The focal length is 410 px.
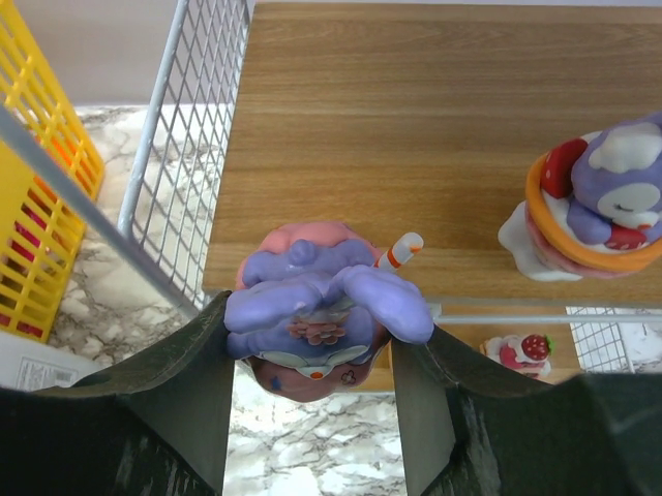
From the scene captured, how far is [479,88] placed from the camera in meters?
0.21

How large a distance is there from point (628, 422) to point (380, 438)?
374 millimetres

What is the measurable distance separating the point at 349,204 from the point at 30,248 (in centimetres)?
33.1

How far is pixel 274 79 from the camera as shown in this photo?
22.0 cm

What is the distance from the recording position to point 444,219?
0.598ft

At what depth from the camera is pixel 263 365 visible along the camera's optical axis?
0.13m

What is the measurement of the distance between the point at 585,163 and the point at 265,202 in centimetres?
12.6

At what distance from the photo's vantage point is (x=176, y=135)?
1.688 feet

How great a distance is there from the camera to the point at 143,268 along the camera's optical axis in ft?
0.39

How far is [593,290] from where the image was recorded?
0.17 m

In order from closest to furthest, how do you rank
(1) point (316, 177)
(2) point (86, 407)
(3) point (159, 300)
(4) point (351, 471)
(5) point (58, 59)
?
(2) point (86, 407), (1) point (316, 177), (4) point (351, 471), (3) point (159, 300), (5) point (58, 59)

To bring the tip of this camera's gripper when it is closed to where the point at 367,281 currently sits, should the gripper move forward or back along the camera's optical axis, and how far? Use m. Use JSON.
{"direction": "back", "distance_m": 0.049}

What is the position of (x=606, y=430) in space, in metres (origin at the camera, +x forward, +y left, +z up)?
(0.036, -0.024, -0.016)

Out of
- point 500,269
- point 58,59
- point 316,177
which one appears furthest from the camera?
point 58,59

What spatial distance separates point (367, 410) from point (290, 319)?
30.4cm

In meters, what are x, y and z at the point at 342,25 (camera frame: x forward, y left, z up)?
(0.237, -0.005, 0.132)

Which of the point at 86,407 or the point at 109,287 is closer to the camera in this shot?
the point at 86,407

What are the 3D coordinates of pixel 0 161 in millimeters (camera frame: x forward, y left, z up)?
(316, 263, 70)

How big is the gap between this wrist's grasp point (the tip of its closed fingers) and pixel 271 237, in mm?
30

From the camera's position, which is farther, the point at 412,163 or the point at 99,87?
the point at 99,87

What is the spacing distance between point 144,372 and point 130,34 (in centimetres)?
48.5

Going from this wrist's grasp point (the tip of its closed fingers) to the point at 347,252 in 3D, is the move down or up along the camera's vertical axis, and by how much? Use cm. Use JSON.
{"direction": "up", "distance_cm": 1.9}

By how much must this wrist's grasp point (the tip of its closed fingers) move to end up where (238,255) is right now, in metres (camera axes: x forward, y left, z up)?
(0.026, 0.035, 0.017)

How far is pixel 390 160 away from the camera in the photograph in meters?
0.20

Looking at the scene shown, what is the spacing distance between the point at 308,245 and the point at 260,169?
0.07 meters

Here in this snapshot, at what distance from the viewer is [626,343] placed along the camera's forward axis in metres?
0.41

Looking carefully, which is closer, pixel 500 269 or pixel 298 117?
pixel 500 269
